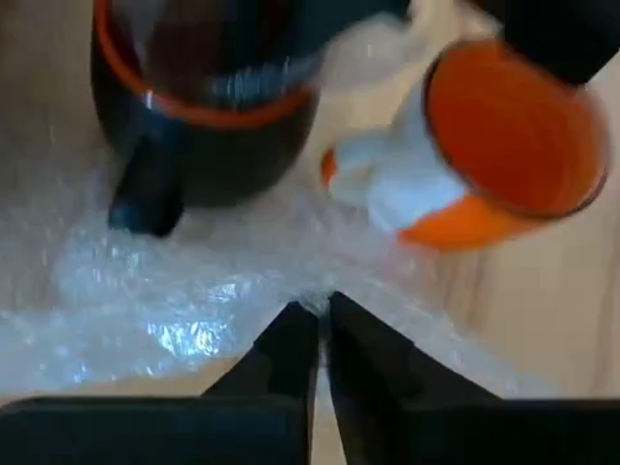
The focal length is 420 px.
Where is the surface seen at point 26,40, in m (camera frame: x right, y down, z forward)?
(-0.178, -0.121, 0.250)

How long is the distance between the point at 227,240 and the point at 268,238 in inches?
0.95

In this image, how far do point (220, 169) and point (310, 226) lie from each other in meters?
0.081

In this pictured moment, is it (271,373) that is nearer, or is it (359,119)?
(271,373)

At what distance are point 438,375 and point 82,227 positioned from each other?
219 mm

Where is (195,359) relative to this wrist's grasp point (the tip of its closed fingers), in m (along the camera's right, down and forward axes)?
(-0.065, 0.049, 0.114)

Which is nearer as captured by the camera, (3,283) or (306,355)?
(306,355)

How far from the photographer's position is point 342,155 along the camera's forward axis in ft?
0.811

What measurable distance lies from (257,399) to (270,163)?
0.597ft

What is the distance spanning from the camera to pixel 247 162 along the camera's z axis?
199mm

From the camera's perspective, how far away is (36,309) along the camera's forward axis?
0.209 meters

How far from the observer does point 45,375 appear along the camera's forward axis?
0.203 metres

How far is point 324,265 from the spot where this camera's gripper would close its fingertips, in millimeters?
147

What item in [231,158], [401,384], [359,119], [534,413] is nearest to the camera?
[534,413]

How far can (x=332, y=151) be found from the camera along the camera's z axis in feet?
0.848

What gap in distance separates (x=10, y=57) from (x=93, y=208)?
0.113 meters

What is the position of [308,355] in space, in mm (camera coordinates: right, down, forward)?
(0, 21, 70)

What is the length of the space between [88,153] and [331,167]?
0.475 ft

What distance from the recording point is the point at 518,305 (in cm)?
28.3

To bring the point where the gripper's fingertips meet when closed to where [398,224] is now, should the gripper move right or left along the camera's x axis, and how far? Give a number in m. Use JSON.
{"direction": "right", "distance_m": 0.049}

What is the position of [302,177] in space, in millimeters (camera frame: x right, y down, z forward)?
(-5, -35, 269)

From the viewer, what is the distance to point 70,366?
0.680 ft

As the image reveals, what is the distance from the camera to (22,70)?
24.3cm

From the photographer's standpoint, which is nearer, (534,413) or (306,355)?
(534,413)

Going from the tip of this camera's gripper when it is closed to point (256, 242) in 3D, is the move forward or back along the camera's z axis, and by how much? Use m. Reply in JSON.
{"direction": "forward", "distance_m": 0.140}

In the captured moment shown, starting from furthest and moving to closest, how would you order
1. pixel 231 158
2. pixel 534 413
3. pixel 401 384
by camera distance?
pixel 231 158, pixel 401 384, pixel 534 413

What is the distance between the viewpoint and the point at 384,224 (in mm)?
265
